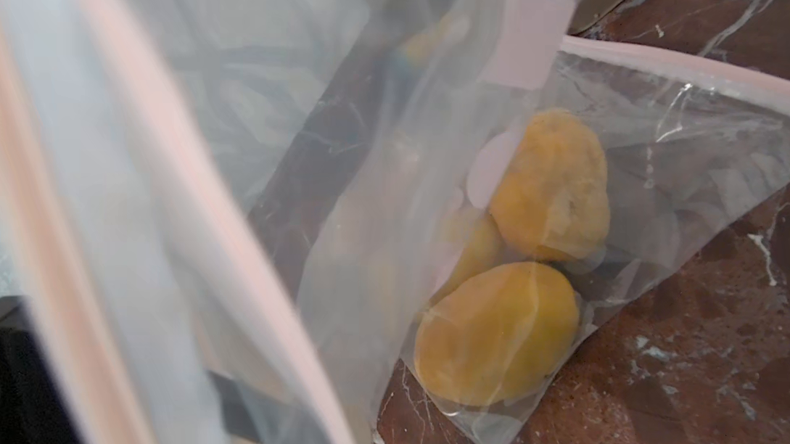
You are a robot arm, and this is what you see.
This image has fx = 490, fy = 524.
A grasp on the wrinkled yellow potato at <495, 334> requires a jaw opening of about 6.2cm.
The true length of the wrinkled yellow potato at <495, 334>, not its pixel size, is 8.8cm.
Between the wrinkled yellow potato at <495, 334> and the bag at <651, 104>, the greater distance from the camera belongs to the bag.
